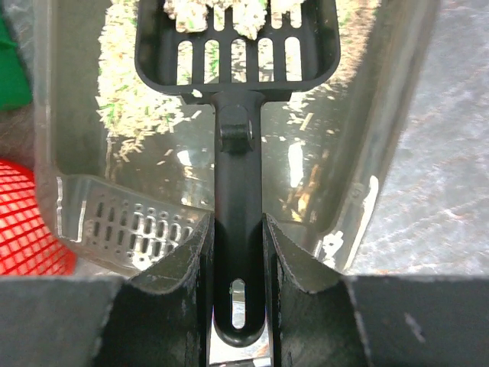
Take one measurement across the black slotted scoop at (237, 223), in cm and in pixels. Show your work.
Actual span: about 15.2 cm
Edges: (237, 33), (237, 345)
Apparent span = 345 - 33 = 312 px
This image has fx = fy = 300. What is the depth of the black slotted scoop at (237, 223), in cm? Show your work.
Distance from the camera = focal length * actual span / apparent span = 300 * 15.2 / 312 = 14.6 cm
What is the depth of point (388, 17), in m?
0.240
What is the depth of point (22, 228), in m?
0.244
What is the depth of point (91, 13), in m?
0.243
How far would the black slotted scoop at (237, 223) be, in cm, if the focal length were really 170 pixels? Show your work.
Distance from the camera = focal length * actual span / apparent span = 170 * 15.2 / 312 = 8.3 cm
